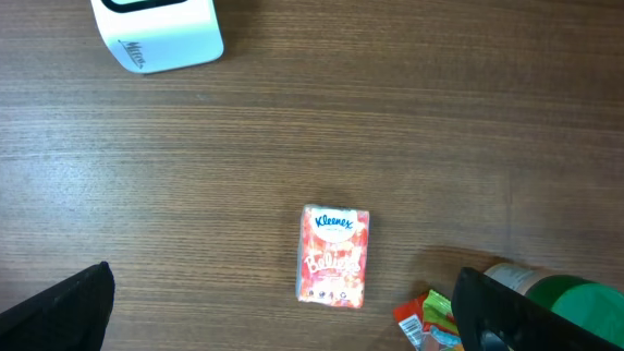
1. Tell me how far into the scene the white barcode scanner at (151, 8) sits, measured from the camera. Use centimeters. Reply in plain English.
Maybe 26.2 cm.
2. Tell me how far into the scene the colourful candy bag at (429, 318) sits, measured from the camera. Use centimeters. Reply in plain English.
Maybe 28.3 cm.
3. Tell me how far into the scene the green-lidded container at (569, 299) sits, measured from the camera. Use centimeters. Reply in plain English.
Maybe 21.6 cm.
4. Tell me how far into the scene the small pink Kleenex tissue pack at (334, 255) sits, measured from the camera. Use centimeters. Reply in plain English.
Maybe 26.9 cm.
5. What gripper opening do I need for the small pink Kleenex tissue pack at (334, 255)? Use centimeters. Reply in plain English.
I'd put it at 5.2 cm.
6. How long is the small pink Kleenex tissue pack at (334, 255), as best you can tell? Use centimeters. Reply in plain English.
Best guess, 7.3 cm.
